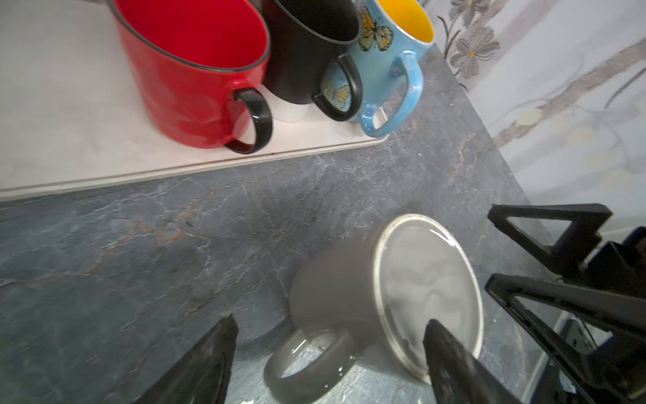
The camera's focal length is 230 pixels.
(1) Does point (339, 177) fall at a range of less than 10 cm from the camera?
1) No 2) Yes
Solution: 1)
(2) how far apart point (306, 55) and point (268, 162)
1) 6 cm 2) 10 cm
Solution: 2)
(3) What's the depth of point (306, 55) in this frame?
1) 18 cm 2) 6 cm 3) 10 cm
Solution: 1)
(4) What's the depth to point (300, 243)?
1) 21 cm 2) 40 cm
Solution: 1)
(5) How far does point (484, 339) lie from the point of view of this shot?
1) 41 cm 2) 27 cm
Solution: 2)
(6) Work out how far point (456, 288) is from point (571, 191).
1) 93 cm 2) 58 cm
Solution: 2)
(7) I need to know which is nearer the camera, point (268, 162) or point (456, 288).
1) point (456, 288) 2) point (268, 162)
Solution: 1)
